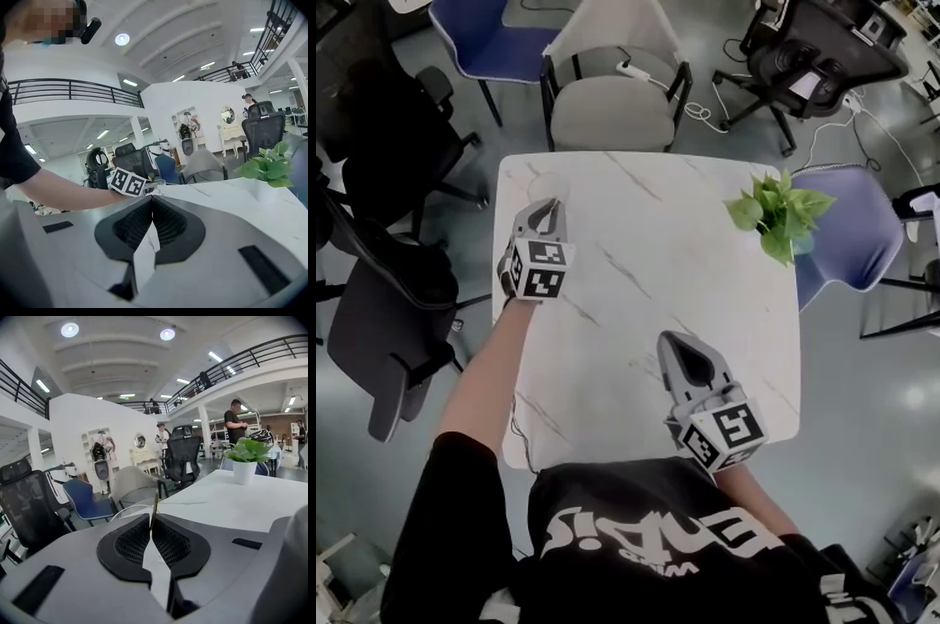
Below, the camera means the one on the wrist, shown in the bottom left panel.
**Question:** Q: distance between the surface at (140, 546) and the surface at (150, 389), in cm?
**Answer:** 777.8 centimeters

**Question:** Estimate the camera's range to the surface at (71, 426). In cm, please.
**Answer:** 203.1 centimeters

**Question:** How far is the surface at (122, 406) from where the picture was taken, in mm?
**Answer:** 2734 millimeters

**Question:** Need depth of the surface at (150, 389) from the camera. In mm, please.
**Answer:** 5236 millimeters

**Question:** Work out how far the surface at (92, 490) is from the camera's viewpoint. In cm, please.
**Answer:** 101.6 centimeters

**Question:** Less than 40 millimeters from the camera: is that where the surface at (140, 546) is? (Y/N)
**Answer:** N

